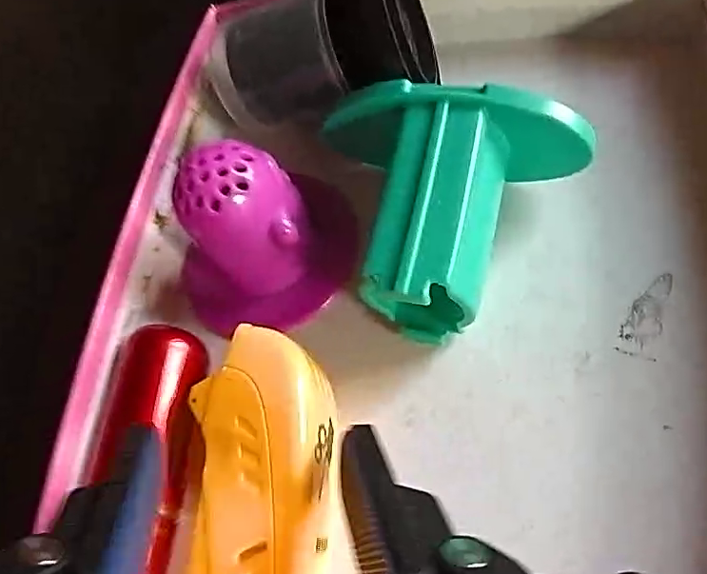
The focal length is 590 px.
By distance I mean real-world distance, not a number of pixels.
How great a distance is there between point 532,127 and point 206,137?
113mm

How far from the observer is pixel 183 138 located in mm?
185

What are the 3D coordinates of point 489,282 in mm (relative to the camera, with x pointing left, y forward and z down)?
(-37, 157, -1)

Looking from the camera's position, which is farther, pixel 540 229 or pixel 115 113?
pixel 115 113

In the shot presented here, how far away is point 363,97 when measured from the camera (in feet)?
0.50

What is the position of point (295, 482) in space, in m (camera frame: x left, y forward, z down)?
(0.012, 0.122, 0.042)

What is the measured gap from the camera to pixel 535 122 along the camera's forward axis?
5.41 inches

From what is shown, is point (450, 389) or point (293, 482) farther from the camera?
point (450, 389)

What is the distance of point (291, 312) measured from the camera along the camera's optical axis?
6.53 inches

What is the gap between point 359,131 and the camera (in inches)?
6.38

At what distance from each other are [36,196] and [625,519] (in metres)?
0.25

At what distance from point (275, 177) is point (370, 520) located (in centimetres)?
9.1

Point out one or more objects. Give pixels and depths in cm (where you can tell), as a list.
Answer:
- red cylinder (148,411)
- pink-rimmed white box (615,230): 15.4 cm
- yellow toy (272,468): 12.3 cm
- dark cup (301,49): 16.1 cm
- purple perforated toy (244,230): 14.8 cm

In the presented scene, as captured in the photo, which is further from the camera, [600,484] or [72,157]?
[72,157]

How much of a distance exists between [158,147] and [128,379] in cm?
7.5

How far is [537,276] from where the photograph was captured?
15.4cm

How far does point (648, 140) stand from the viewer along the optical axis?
0.537 feet

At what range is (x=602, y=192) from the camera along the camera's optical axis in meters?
0.16
